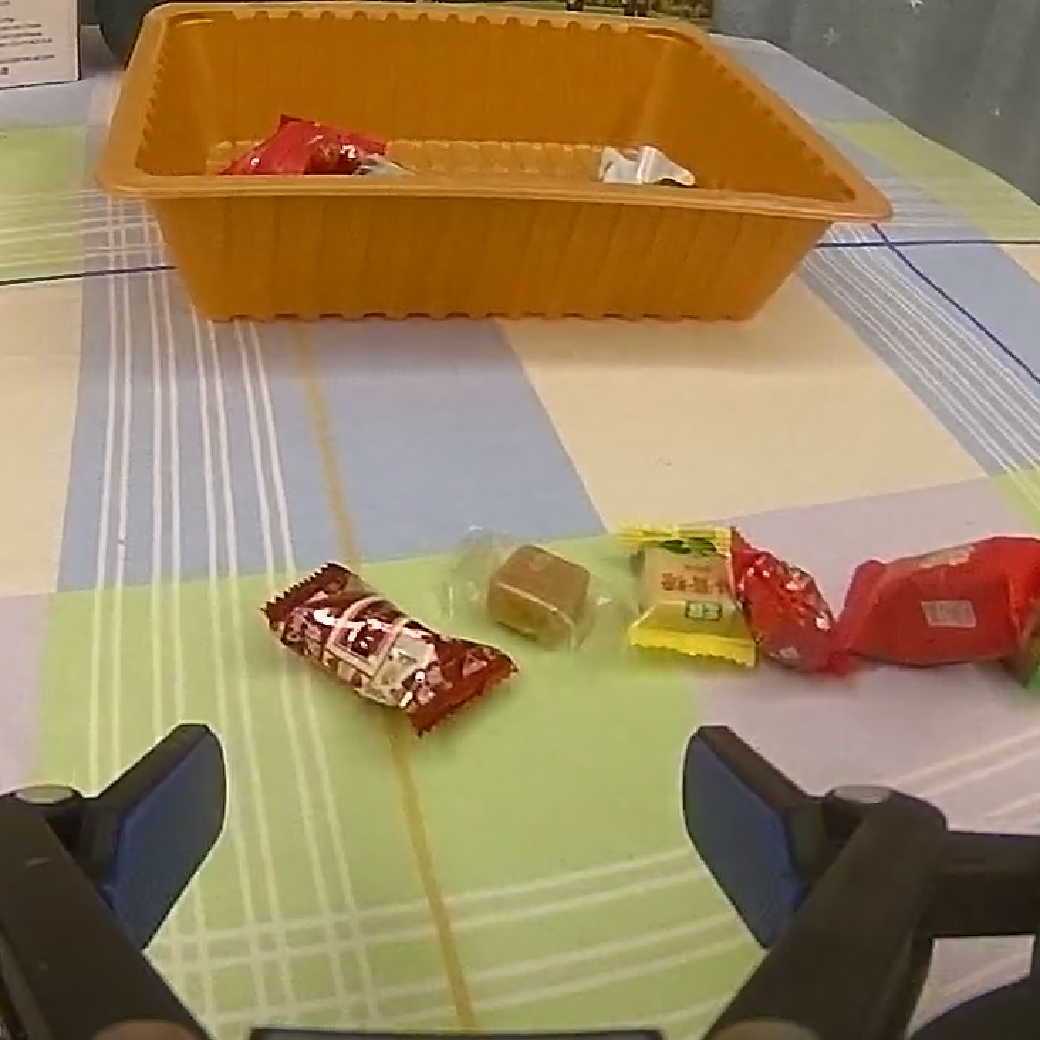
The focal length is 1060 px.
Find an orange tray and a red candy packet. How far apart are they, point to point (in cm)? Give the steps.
Orange tray: at (503, 104), depth ≈ 49.6 cm
Red candy packet: at (330, 617), depth ≈ 23.7 cm
Difference in the image plane ≈ 22.3 cm
Depth difference = 49.6 − 23.7 = 25.9 cm
Distance = √(difference in the image plane² + depth difference²) = √(22.3² + 25.9²) = 34.2 cm
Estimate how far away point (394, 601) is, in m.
0.27
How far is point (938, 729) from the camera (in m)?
0.24
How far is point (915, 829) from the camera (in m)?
0.09
